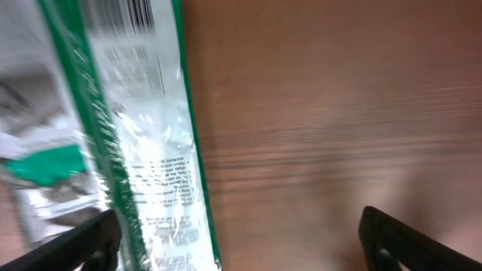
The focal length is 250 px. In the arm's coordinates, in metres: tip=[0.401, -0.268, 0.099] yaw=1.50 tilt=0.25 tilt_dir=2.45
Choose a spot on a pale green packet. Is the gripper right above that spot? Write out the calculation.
Pale green packet: at (117, 38)
Going straight down, the gripper lands at: (222, 148)
Gap right in the picture ≈ -0.062 m
Gap up in the picture ≈ 0.076 m
Picture right, in the arm's axes = (cos(yaw), sin(yaw)) = (cos(1.50), sin(1.50)) = (0.071, 0.997)
Picture up, in the arm's axes = (-sin(yaw), cos(yaw)) = (-0.997, 0.071)
Move = gap right * picture right + gap up * picture up = -0.062 * (0.071, 0.997) + 0.076 * (-0.997, 0.071) = (-0.080, -0.056) m
Target = tip + move = (0.401, -0.268) + (-0.080, -0.056) = (0.321, -0.324) m
Distance to move = sqrt((-0.080)^2 + (-0.056)^2) = 0.098 m
Lined up (within 0.02 m)? 0.098 >= 0.02, so no
